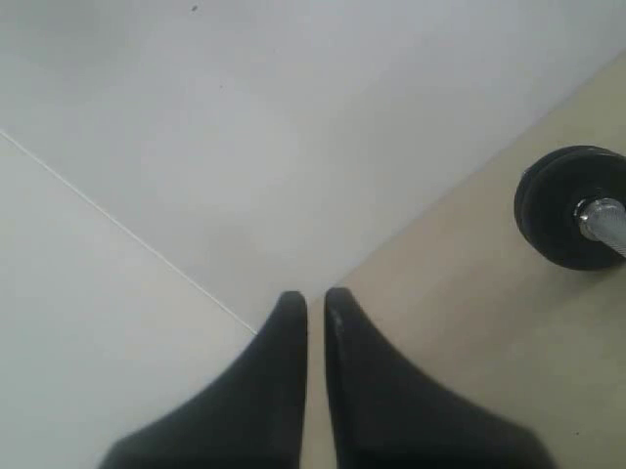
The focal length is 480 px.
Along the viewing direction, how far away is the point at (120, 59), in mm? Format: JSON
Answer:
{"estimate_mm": 606}
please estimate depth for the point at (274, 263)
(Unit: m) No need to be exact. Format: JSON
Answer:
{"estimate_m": 0.73}
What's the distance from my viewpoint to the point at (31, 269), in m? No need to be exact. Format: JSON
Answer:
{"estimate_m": 0.69}
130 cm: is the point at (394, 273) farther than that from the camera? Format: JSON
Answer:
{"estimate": false}
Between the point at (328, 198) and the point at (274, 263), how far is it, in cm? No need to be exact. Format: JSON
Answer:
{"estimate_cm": 13}
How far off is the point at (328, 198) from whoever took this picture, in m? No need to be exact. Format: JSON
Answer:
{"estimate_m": 0.69}
